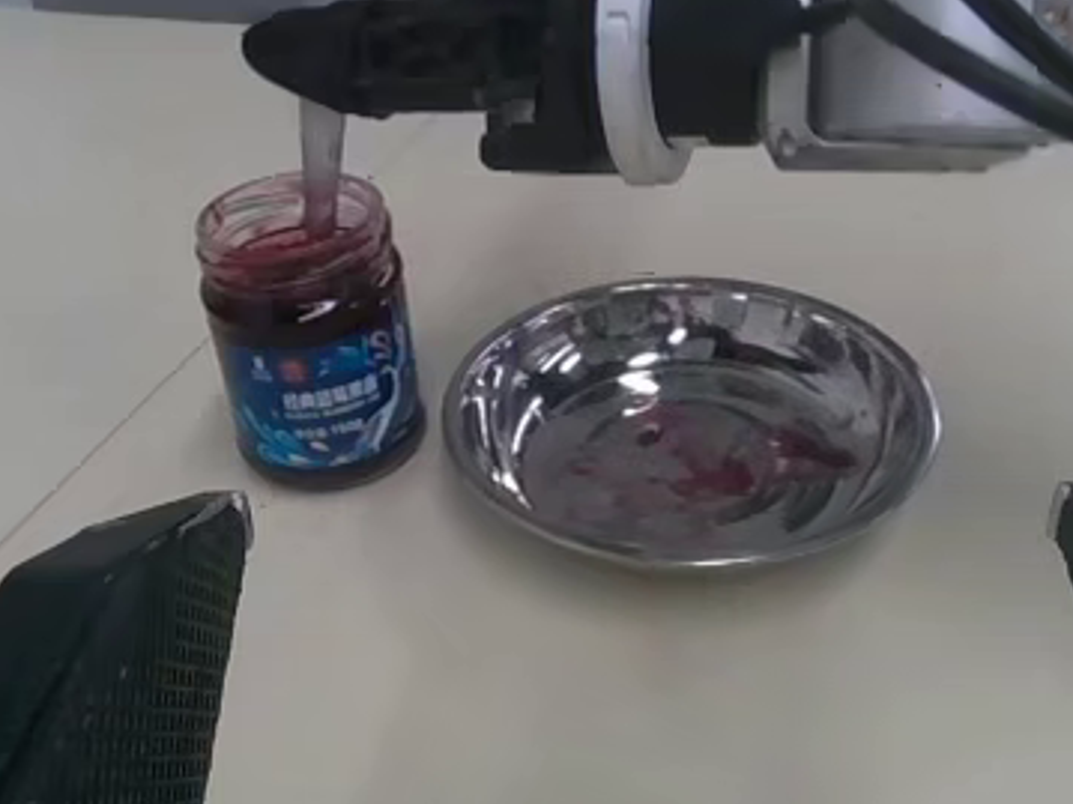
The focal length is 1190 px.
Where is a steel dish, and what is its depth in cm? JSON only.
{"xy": [697, 422], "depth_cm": 36.0}
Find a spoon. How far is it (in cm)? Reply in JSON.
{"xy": [324, 165], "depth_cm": 32.1}
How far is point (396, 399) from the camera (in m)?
0.339
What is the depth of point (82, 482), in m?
0.356
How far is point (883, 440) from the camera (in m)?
0.333
